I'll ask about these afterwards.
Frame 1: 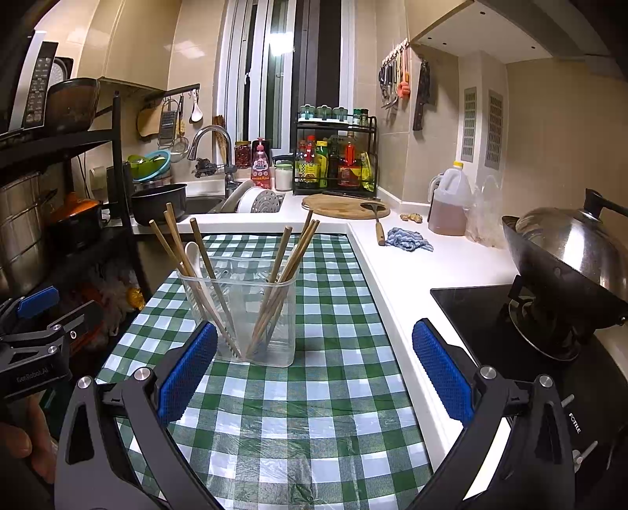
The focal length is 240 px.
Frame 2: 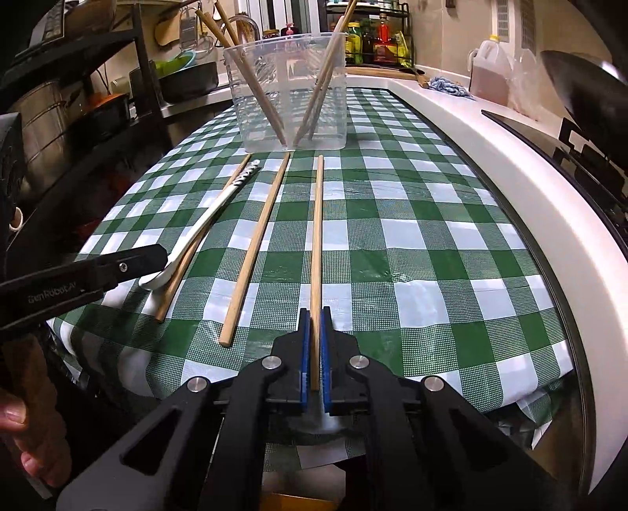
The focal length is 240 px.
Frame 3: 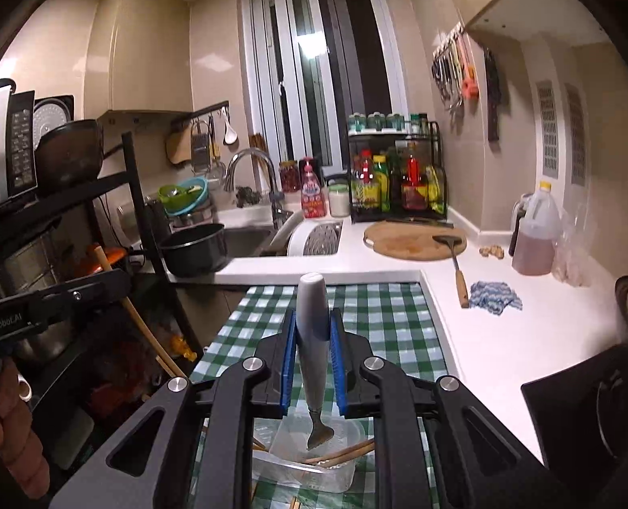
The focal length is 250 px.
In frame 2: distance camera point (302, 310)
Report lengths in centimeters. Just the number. 11.8
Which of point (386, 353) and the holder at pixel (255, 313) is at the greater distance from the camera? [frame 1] point (386, 353)
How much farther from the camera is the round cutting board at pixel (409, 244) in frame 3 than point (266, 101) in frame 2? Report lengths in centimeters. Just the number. 45.6
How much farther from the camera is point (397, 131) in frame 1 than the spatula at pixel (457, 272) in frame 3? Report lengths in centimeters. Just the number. 32.3
